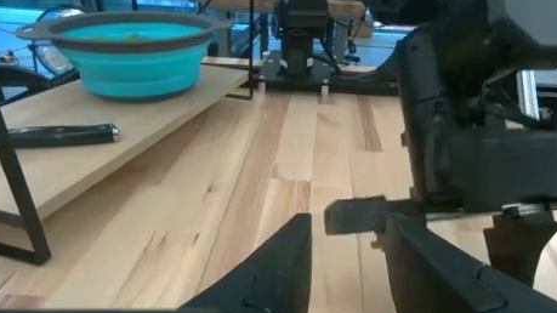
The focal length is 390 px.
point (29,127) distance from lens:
400 mm
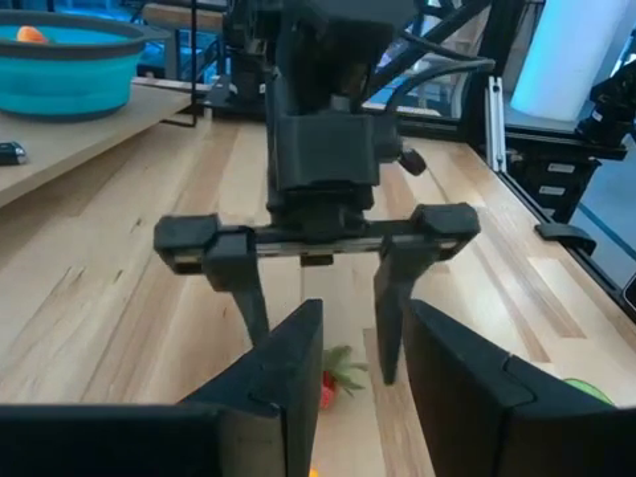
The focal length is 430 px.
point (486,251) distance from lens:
417 mm
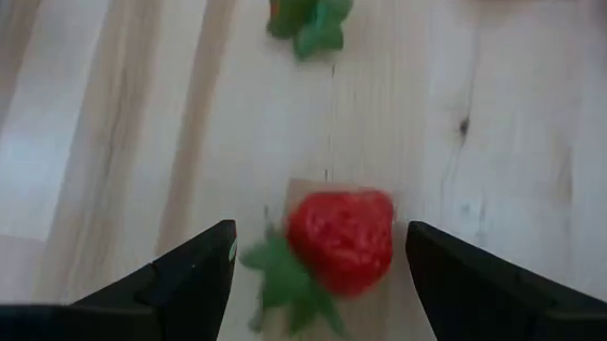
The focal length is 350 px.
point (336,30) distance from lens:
116 mm
